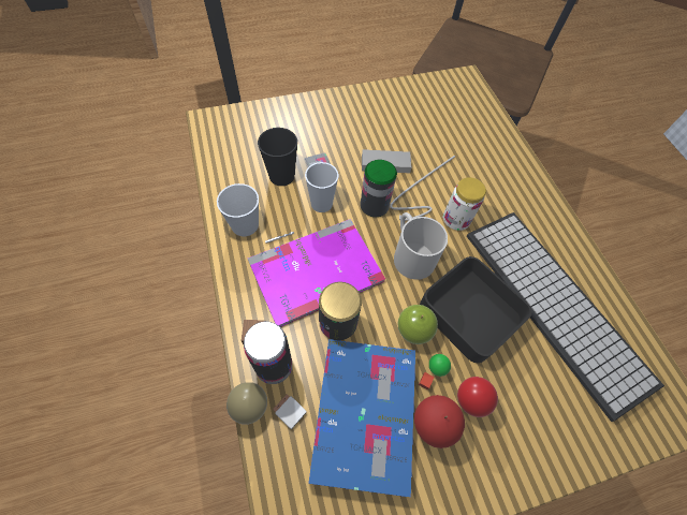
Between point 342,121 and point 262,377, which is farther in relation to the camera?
point 342,121

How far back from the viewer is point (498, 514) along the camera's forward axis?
2.180ft

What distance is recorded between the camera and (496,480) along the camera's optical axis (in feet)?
2.258

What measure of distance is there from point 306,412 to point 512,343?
1.350 feet

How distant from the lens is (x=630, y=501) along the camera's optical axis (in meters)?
1.277

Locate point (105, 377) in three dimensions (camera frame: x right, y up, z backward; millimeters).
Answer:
(-790, -397, -1385)

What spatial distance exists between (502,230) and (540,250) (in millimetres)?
88

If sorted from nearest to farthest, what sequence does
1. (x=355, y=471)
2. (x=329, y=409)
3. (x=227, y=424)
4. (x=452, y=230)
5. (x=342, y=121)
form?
1. (x=355, y=471)
2. (x=329, y=409)
3. (x=452, y=230)
4. (x=342, y=121)
5. (x=227, y=424)

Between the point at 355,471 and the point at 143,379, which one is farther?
the point at 143,379

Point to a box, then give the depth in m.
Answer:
(392, 156), 0.997 m

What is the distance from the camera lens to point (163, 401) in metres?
1.356

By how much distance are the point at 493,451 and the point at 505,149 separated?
71.0 centimetres

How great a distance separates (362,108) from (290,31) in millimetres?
1555

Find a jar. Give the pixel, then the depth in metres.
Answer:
(268, 352), 0.623 metres

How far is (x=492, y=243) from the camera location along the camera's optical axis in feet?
2.940

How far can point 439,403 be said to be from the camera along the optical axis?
26.56 inches

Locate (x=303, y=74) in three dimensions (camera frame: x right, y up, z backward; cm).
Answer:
(-20.9, 95.1, -216.8)

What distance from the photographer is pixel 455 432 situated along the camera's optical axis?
0.657 meters

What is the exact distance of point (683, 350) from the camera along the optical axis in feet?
5.000

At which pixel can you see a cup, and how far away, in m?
(239,205), 0.893 m
